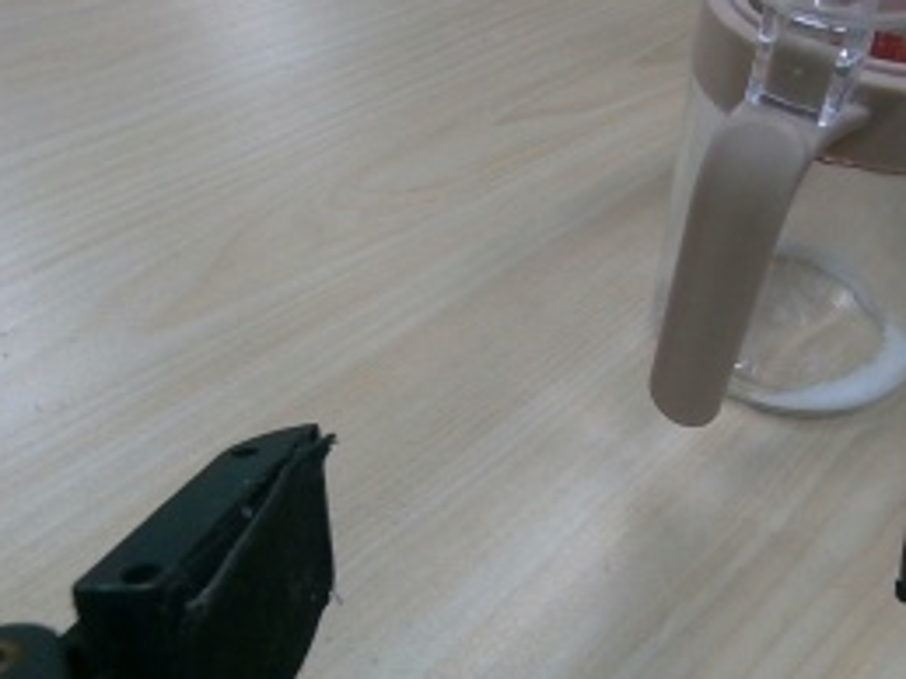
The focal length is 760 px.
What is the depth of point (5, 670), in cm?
6.0
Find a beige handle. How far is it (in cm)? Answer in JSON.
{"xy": [767, 141], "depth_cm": 13.3}
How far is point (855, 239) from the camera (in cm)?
17.0
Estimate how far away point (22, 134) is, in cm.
28.7
